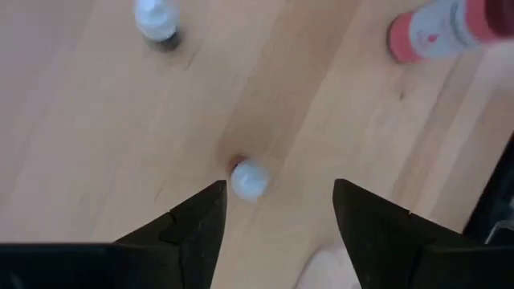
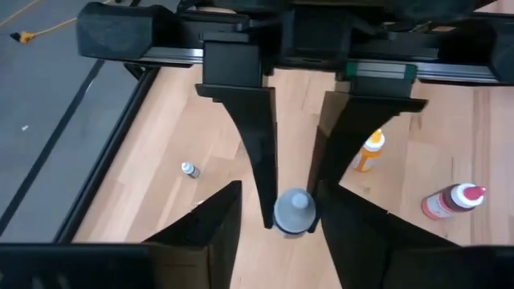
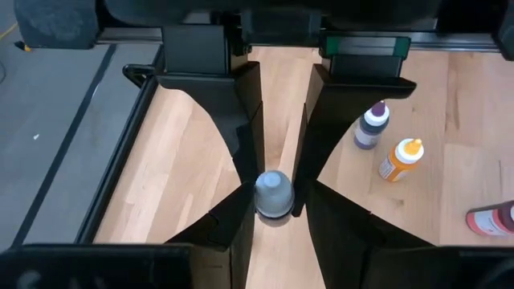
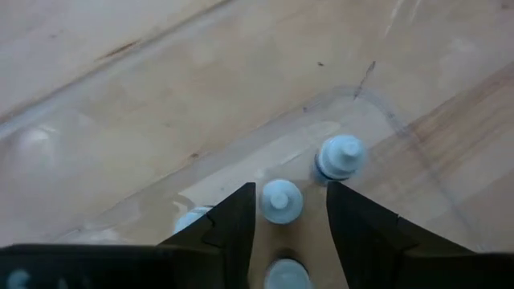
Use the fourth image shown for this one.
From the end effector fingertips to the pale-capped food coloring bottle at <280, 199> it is 0.007 m.
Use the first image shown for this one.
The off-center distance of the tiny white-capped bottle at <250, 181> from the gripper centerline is 0.015 m to the left.
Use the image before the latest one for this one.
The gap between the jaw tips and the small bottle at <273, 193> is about 0.008 m.
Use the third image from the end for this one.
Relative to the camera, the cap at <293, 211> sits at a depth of 0.106 m.
